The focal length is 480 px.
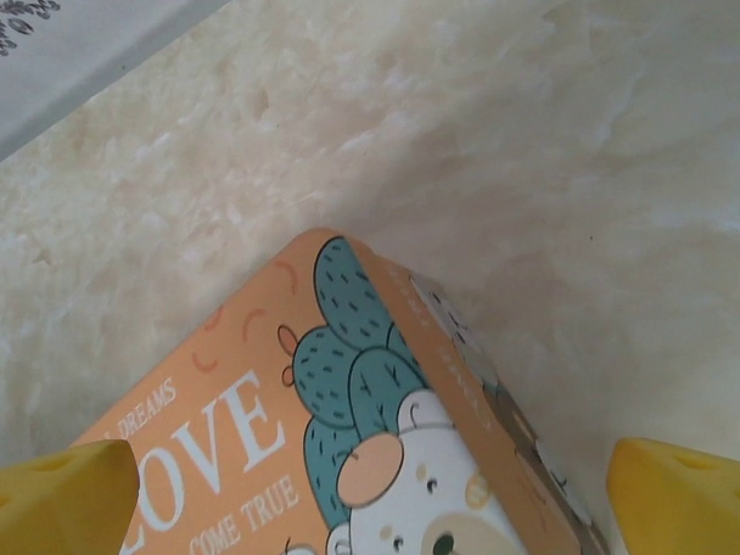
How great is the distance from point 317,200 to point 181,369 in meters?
0.11

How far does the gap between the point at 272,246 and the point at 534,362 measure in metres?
0.14

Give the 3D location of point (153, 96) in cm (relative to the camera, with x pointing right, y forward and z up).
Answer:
(-14.6, 32.3, 12.2)

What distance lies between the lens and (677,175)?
159 mm

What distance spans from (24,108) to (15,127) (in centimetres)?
2.8

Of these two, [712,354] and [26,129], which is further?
[26,129]

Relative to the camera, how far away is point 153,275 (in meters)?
0.29

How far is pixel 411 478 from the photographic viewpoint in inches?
4.38

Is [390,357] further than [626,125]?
No

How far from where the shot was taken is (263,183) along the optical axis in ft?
0.84

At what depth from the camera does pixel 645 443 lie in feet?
0.28

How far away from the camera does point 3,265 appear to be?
15.51 inches

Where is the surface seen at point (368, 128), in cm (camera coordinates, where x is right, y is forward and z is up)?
(-0.1, 22.7, 7.0)

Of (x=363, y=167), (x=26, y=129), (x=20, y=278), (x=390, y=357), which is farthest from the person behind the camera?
(x=26, y=129)

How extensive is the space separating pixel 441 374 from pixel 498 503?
35mm

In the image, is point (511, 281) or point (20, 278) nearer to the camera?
point (511, 281)

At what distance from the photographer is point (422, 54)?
218 millimetres

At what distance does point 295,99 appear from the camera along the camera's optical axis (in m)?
0.25

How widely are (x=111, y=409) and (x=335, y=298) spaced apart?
0.10 meters

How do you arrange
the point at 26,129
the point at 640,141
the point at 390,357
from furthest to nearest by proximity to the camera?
the point at 26,129
the point at 640,141
the point at 390,357

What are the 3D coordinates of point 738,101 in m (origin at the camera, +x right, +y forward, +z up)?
(0.119, 0.154, 0.057)

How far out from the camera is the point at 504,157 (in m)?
0.19

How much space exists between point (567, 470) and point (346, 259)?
0.10 m
